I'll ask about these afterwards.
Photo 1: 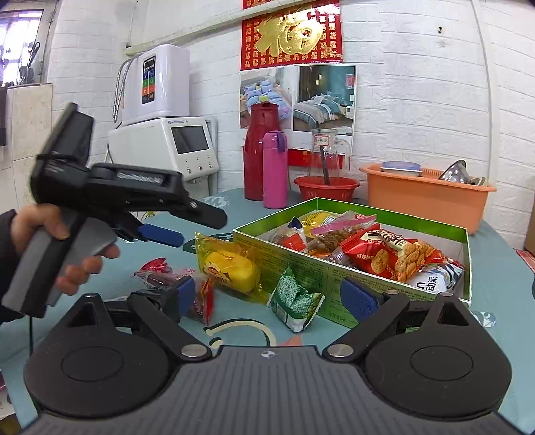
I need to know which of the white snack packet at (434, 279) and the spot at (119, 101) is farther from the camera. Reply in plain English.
It's the spot at (119, 101).

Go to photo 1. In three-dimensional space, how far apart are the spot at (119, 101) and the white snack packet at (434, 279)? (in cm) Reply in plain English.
Best guess: 107.2 cm.

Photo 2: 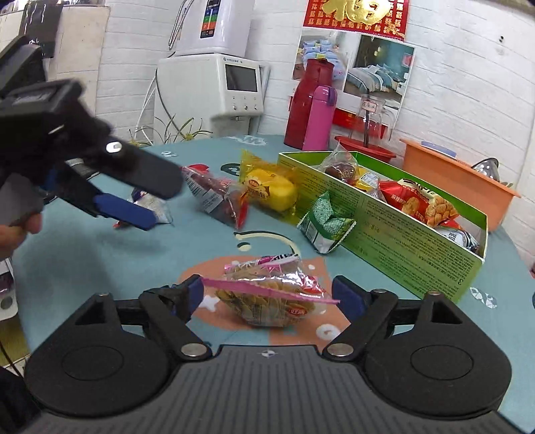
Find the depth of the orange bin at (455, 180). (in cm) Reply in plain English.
Somewhere near 39.8 cm.

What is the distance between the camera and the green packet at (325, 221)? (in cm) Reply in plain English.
About 24.0 cm from the camera.

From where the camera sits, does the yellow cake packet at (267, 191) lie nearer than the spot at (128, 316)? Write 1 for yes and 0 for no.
0

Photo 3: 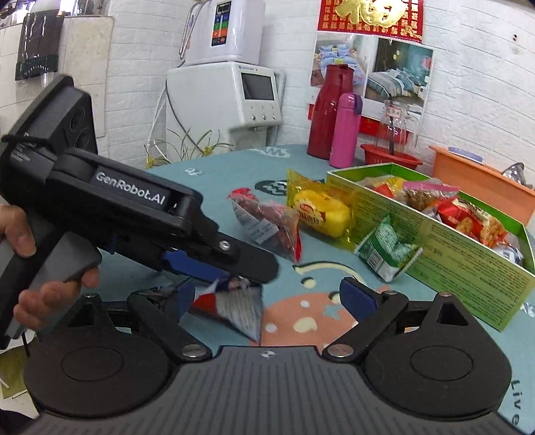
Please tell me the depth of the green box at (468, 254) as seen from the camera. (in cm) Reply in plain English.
I'd say 17.2 cm.

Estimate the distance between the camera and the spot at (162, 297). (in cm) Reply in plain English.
8.6 cm, roughly.

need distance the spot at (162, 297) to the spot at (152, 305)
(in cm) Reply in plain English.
1.2 cm

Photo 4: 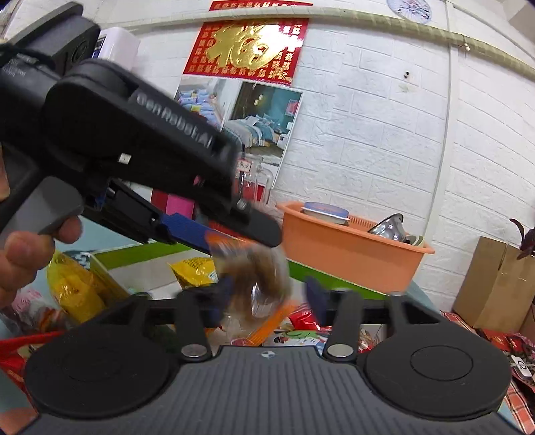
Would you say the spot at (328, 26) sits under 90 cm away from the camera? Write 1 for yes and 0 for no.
1

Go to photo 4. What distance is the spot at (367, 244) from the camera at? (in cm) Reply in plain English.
About 39.0 cm.

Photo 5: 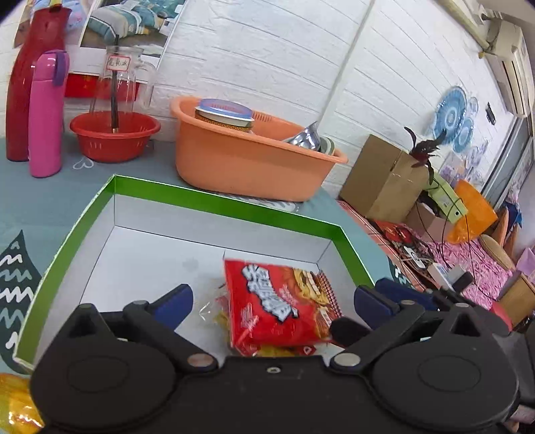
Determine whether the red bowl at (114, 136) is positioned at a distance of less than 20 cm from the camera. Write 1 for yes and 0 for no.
0

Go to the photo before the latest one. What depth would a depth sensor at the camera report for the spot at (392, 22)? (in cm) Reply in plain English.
The camera is 48.9 cm from the spot at (392, 22).

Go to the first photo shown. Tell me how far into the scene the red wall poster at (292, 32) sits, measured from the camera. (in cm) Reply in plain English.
64.8 cm from the camera.

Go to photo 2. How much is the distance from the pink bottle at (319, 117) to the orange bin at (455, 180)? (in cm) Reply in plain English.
Just about 36.1 cm.

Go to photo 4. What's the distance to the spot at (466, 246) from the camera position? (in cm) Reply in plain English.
Close to 57.7 cm.

